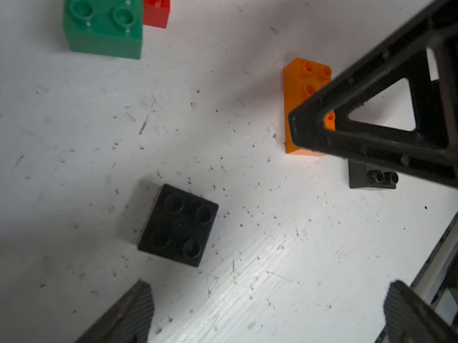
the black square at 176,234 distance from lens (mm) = 137
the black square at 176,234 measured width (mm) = 31
